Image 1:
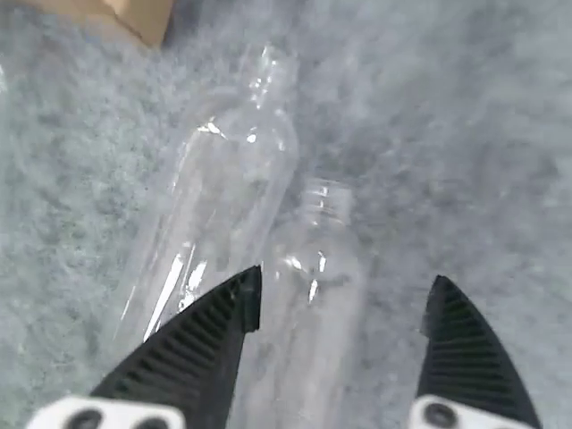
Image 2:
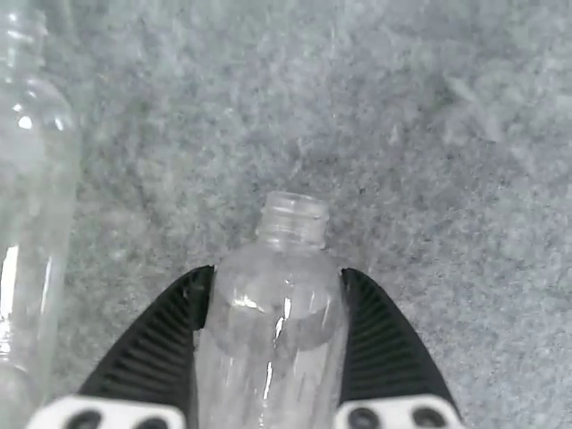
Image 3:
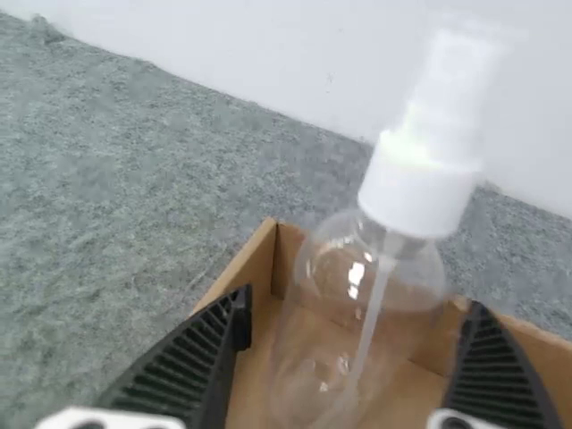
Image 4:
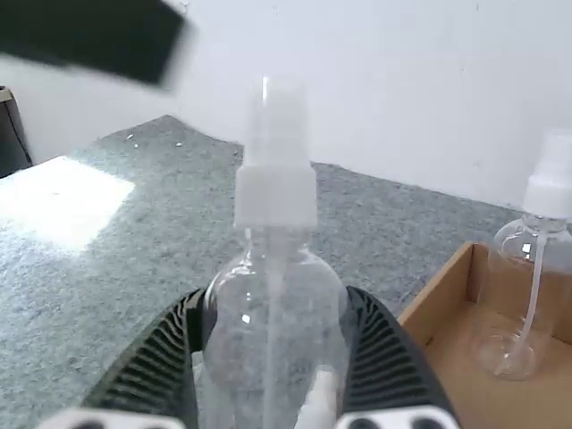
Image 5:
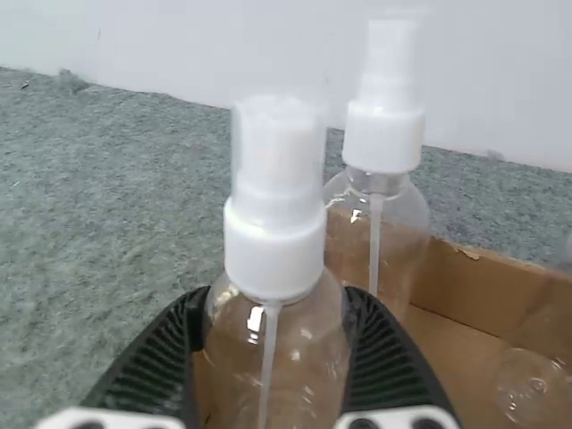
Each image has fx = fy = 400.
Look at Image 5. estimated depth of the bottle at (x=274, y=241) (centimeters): 8.8
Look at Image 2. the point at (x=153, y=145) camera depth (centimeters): 13.2
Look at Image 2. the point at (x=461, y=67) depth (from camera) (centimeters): 14.4
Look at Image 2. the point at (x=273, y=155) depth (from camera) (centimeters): 14.0
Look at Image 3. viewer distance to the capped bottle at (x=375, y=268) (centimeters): 12.3
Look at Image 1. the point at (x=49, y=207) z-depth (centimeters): 15.8
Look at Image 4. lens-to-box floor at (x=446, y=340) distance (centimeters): 29.2
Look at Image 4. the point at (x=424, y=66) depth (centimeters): 44.4
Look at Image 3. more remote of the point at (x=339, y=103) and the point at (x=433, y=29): point at (x=339, y=103)
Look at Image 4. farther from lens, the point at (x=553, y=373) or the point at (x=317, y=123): point at (x=317, y=123)
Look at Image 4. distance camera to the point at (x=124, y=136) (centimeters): 67.6
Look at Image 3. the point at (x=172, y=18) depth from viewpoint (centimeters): 36.4
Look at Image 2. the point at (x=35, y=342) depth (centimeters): 14.0
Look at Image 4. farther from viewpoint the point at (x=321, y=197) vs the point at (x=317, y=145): point at (x=317, y=145)
